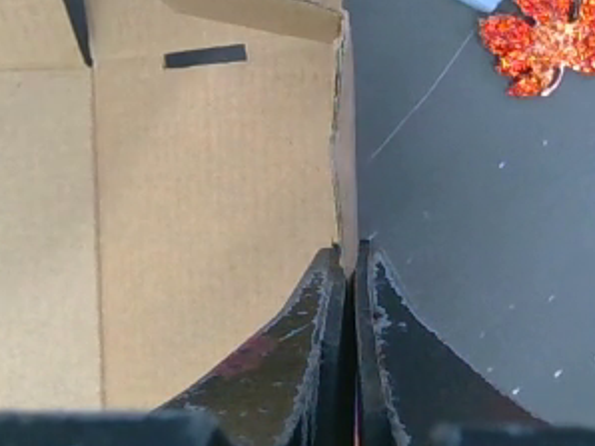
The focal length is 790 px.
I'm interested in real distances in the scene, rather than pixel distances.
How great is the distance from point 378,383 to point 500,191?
0.175 meters

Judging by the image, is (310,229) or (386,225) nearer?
(310,229)

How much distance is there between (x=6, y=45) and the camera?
0.724 feet

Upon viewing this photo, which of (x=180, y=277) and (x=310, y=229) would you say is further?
(x=180, y=277)

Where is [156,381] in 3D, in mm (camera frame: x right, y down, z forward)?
(-38, 43, 225)

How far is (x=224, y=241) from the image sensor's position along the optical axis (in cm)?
20.2

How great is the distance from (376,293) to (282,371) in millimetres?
32

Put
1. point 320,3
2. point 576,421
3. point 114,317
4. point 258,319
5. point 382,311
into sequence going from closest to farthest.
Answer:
point 382,311 < point 320,3 < point 258,319 < point 114,317 < point 576,421

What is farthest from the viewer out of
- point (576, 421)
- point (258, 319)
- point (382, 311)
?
point (576, 421)

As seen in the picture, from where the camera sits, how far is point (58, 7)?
0.693 feet

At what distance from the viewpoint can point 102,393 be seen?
236 mm

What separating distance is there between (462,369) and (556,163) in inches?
6.89

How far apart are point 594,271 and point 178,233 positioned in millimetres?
137

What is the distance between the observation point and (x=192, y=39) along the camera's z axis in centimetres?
20.0

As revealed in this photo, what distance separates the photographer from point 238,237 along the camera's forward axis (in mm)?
199

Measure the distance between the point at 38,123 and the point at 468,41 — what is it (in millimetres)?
132

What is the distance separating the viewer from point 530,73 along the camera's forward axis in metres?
0.242

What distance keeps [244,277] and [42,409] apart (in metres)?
0.081

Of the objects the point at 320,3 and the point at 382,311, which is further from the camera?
the point at 320,3

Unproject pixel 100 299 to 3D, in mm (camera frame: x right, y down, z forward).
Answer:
(-56, 21, 233)

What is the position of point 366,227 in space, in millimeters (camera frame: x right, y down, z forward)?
(22, 1, 247)

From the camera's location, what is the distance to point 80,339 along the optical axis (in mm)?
234

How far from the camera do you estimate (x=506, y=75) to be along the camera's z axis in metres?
0.243
